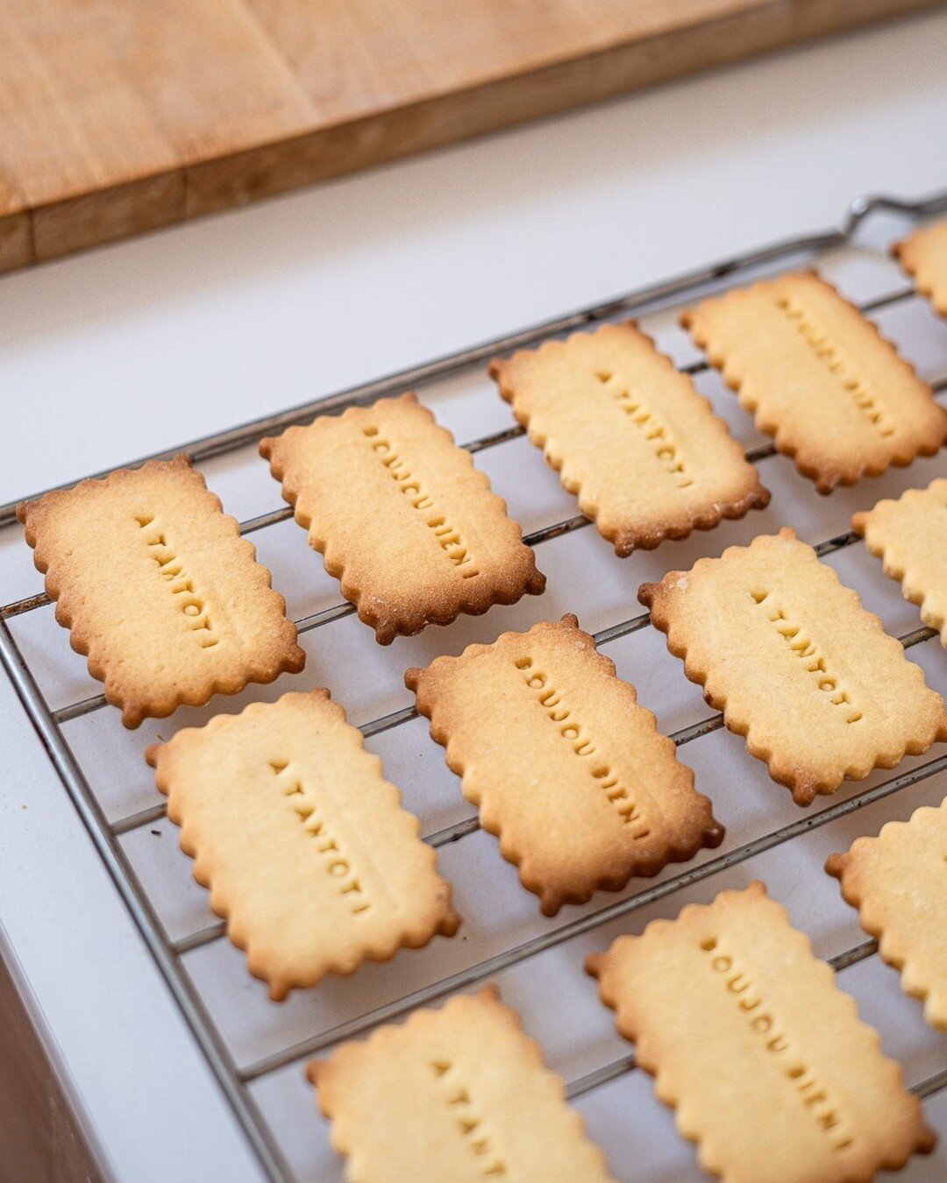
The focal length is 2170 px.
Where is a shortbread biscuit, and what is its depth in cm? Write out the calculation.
Location: (564, 762)
Opposite edges: (462, 655), (660, 866)
Span in pixels = √((660 − 462)² + (866 − 655)²) = 289 px
Real span ≈ 5.6 cm
Depth = focal length × real span / span in pixels = 2170 × 5.6 / 289 = 42.0 cm
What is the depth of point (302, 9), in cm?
53.0
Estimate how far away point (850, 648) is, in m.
0.441
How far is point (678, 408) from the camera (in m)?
0.474
